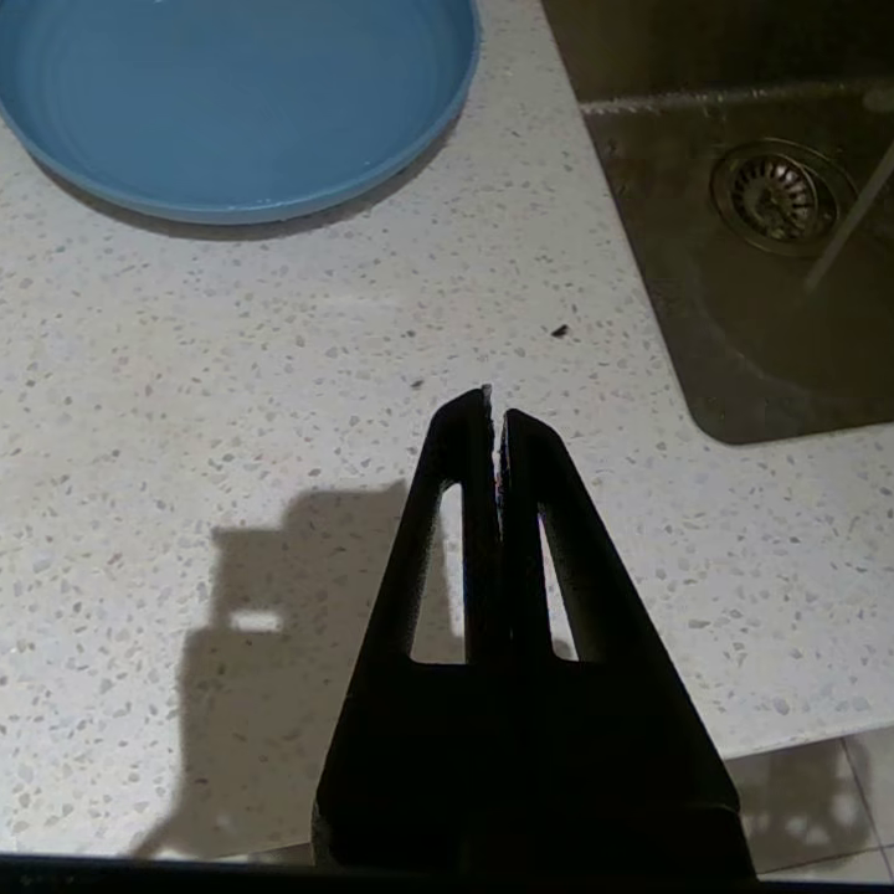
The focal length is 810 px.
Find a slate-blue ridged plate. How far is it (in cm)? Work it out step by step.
Location: (222, 109)
Endpoints: (0, 112), (456, 112)
Span in pixels = 456 - 0 = 456 px
Physical span ≈ 17.4 cm
Depth = focal length × physical span / span in pixels = 810 × 17.4 / 456 = 30.9 cm
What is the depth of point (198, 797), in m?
0.237
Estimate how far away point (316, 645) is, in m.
0.256
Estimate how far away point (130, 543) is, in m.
0.266
